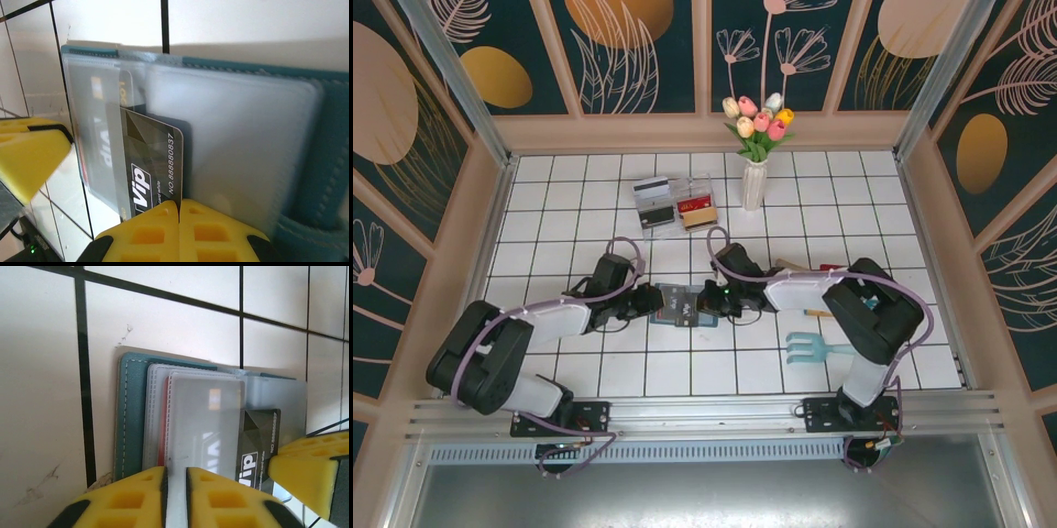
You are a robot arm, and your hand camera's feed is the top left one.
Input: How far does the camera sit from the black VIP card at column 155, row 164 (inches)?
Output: 3.7 inches
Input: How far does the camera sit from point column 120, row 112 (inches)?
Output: 4.0 inches
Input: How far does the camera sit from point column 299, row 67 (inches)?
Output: 2.4 inches
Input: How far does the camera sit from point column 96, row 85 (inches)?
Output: 4.4 inches
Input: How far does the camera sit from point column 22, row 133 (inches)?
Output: 5.0 inches
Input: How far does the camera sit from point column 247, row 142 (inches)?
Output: 2.6 inches
